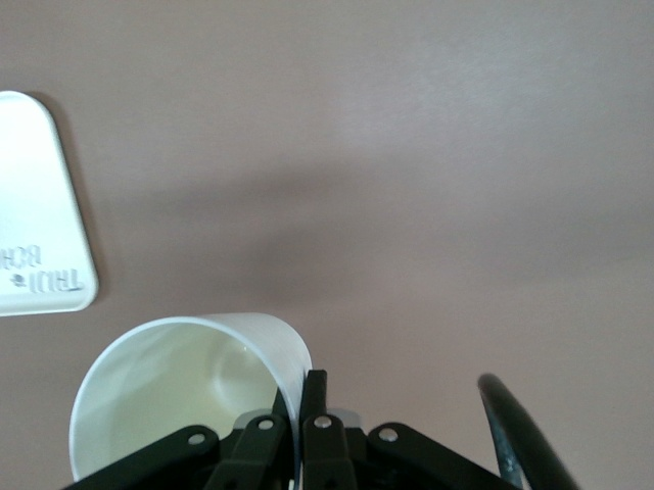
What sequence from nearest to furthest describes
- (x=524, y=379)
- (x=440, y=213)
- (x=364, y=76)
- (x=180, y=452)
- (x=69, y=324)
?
1. (x=180, y=452)
2. (x=364, y=76)
3. (x=440, y=213)
4. (x=524, y=379)
5. (x=69, y=324)

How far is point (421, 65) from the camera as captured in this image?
330mm

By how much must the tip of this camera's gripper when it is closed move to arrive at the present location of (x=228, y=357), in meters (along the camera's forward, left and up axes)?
(0.042, 0.042, 0.002)

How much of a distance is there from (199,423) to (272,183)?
231 mm

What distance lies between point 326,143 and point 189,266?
18.5 cm

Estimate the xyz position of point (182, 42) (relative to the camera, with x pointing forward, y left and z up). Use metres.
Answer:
(0.346, 0.130, 0.180)

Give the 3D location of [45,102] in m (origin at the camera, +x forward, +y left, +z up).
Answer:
(0.372, 0.270, 0.137)

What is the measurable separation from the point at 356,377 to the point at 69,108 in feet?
1.261

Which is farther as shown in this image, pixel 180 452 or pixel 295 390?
pixel 295 390

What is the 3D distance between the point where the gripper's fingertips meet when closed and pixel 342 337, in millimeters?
240

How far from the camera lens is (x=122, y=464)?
9.8cm

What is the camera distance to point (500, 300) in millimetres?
374

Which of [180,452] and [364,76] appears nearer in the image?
[180,452]

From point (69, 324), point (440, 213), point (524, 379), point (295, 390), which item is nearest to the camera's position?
point (295, 390)

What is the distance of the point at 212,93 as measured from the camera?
35.4 centimetres

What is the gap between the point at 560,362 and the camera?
15.07 inches

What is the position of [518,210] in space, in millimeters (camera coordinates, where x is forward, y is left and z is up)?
(352, -169, 32)

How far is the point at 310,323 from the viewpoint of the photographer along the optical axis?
15.77 inches

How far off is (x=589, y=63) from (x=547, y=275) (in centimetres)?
18.1

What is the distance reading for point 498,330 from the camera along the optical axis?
1.251 feet

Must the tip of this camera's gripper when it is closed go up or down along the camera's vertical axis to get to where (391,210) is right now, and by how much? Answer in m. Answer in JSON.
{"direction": "up", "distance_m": 0.093}

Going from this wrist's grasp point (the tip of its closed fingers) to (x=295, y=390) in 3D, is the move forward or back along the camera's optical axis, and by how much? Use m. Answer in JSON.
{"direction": "back", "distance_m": 0.021}

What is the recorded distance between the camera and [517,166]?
0.343m

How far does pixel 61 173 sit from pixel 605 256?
51.9cm

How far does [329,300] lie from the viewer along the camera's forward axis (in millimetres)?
392

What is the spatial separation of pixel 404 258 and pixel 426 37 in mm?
191
